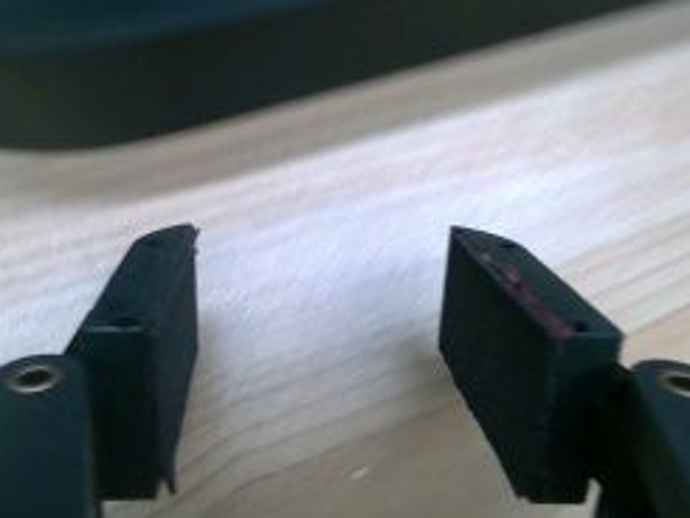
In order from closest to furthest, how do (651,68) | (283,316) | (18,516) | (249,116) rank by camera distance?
(18,516) → (283,316) → (249,116) → (651,68)

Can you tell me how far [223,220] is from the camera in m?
0.121

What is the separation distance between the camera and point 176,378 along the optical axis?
0.248 ft

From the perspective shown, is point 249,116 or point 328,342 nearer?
point 328,342

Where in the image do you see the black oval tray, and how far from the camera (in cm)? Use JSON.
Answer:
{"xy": [257, 60], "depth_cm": 11.8}

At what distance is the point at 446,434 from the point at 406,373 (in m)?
0.012

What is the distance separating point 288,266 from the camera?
0.387 feet

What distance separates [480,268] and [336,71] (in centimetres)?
6.6

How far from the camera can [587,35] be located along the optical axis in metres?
0.159

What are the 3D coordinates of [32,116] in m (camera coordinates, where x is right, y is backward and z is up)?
(-0.060, -0.111, 0.028)

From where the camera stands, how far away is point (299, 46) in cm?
12.0

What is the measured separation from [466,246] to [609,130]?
0.242 feet

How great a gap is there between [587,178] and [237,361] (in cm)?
8.4

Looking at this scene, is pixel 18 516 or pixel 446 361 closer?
pixel 18 516

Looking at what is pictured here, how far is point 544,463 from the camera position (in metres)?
0.074

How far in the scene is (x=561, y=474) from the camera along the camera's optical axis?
0.075 meters

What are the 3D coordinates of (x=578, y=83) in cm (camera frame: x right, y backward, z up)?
(5.4, -15.1, 4.2)

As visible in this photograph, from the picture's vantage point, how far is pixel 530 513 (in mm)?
104
